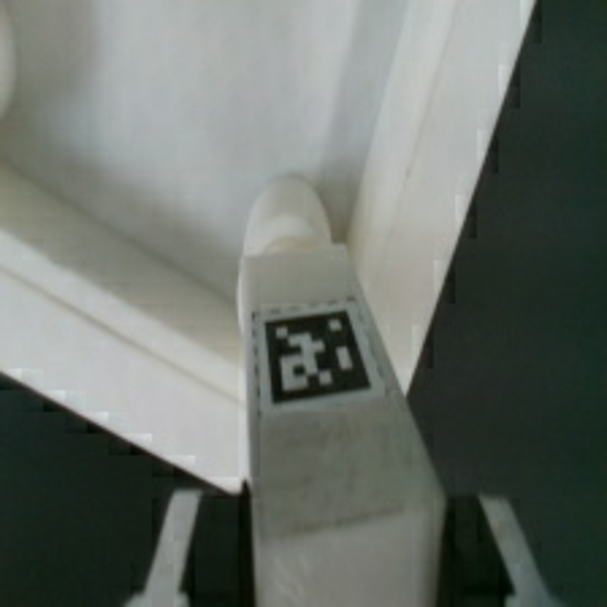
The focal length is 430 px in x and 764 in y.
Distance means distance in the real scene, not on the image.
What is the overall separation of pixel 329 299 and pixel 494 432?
122mm

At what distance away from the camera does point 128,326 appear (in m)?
0.14

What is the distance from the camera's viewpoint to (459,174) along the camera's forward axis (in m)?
0.13

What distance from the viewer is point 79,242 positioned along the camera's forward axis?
14.3 cm

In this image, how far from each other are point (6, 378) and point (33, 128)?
6.2 cm

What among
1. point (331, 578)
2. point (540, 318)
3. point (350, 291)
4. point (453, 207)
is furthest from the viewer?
point (540, 318)

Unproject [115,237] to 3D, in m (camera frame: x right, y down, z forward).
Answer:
(-0.069, -0.012, 0.154)

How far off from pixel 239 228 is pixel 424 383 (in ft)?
0.28

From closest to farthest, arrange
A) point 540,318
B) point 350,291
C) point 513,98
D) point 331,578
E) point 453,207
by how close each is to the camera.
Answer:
point 331,578 → point 350,291 → point 453,207 → point 513,98 → point 540,318

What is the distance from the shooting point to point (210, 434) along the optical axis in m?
0.15

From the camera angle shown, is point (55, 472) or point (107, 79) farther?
point (55, 472)

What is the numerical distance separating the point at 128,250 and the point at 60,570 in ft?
0.33

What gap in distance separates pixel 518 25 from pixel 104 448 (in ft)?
0.57

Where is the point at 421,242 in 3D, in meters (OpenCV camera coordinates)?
(0.036, -0.010, 0.134)

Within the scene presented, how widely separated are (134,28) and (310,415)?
109mm

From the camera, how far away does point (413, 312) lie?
0.14 metres

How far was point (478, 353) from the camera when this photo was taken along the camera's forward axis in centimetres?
17.7

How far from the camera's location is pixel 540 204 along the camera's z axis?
16.4 centimetres

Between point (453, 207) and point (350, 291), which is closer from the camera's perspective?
point (350, 291)

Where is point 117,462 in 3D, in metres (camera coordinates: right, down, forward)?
(-0.081, 0.039, 0.182)

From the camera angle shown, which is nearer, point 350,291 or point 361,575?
point 361,575

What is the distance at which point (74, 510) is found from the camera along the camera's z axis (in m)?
0.19

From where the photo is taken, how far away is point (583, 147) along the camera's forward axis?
160 millimetres
